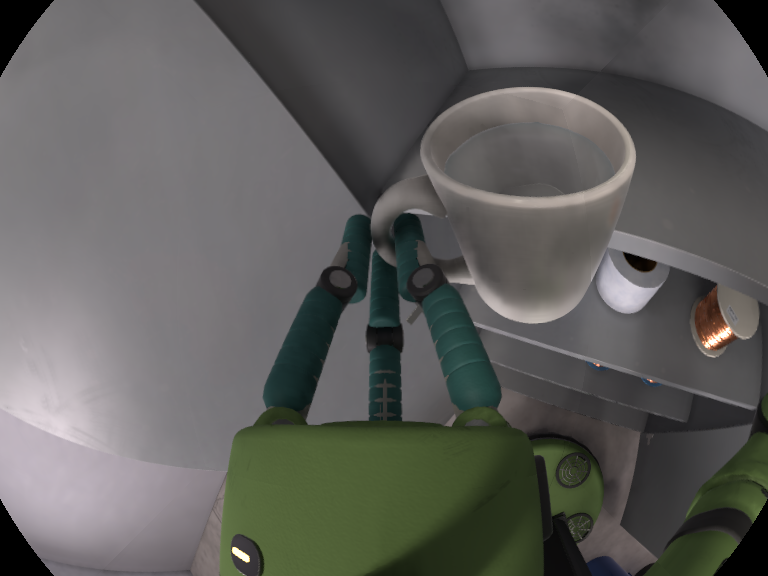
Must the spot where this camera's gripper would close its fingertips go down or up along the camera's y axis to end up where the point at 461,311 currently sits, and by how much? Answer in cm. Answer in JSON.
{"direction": "down", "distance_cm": 2.7}

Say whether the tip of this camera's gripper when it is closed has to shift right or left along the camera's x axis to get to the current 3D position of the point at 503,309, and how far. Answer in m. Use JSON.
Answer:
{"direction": "right", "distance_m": 0.062}

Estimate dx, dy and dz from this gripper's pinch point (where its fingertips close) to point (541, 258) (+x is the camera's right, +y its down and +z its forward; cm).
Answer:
(5.1, 1.0, -5.4)

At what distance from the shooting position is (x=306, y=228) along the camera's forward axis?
22.5 centimetres

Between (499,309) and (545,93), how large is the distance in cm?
11.0

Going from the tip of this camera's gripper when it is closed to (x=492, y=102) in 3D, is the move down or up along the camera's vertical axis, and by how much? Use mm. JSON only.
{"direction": "up", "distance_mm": 65}

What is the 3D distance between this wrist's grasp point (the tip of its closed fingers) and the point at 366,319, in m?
0.22

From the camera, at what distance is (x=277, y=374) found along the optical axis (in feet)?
0.20

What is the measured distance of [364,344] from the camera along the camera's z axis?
14.29 inches

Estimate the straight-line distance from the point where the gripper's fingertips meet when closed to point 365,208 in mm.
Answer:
172

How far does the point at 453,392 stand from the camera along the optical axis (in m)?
0.06

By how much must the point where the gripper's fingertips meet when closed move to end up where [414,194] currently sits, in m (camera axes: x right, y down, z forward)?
(0.011, -0.015, -0.036)

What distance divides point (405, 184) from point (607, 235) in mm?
77

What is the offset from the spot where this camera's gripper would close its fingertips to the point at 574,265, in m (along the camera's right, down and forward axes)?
(0.067, 0.012, -0.053)

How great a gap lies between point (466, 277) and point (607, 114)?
0.351ft

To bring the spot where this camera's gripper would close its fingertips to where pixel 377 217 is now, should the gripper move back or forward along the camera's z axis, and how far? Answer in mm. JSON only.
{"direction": "back", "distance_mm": 25}

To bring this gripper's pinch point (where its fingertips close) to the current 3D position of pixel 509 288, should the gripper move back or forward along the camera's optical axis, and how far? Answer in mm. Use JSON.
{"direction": "back", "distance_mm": 27}

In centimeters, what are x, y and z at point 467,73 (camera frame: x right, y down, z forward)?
(16.9, -43.5, 39.2)

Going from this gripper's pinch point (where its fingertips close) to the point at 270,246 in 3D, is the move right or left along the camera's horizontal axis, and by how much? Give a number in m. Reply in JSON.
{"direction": "left", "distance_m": 0.097}

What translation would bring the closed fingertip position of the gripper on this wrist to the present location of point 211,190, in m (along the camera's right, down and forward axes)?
(-0.126, -0.051, 0.027)
